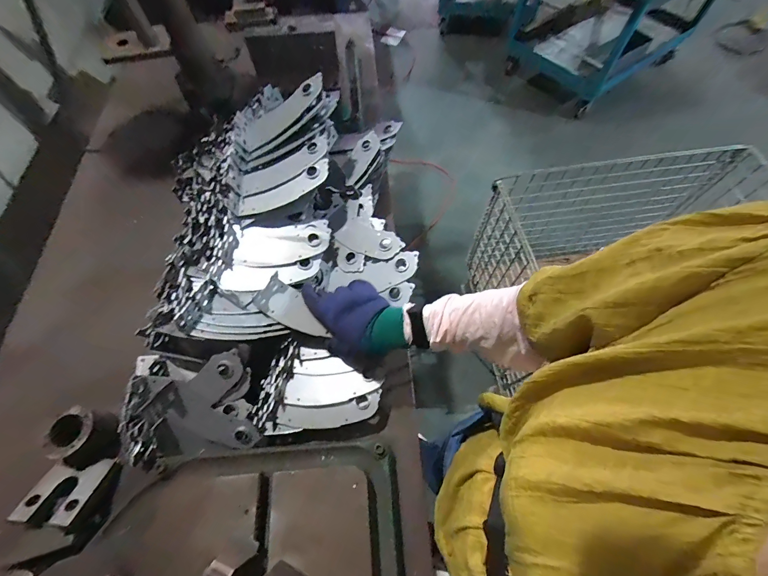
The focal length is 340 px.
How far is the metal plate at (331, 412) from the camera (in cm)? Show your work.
Edges: (276, 421), (378, 405)
True span ≈ 17.2 cm
Span in pixels = sqrt((378 - 276)^2 + (421 - 405)^2) = 103 px
Depth = focal length * true span / span in pixels = 340 * 17.2 / 103 = 56.8 cm
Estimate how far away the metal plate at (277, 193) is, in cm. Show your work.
Edges: (237, 213), (328, 170)
True span ≈ 18.0 cm
Span in pixels = sqrt((328 - 237)^2 + (213 - 170)^2) = 101 px
Depth = focal length * true span / span in pixels = 340 * 18.0 / 101 = 60.6 cm
